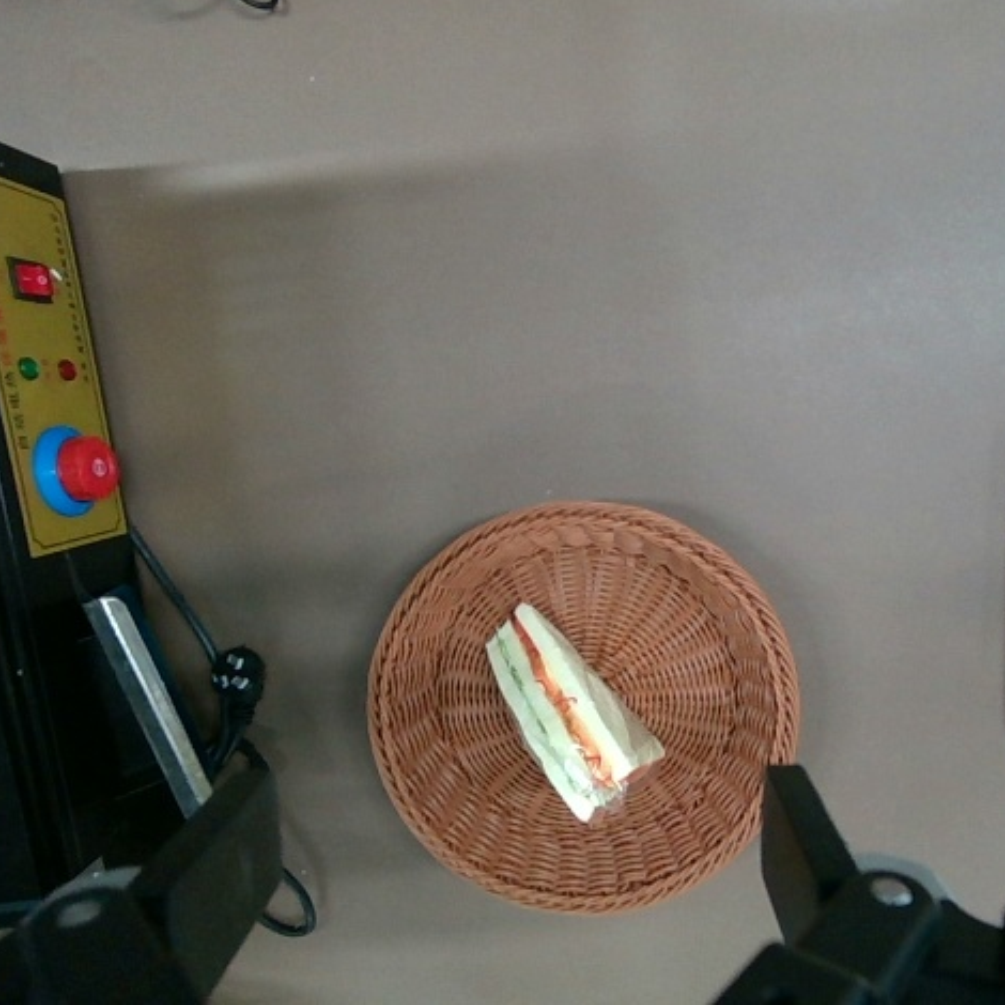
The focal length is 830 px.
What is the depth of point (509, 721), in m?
0.603
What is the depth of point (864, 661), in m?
0.615
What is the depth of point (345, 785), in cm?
62.9
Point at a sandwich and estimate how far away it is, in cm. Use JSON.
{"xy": [569, 713], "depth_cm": 52.1}
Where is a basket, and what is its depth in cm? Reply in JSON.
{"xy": [441, 781], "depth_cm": 59.7}
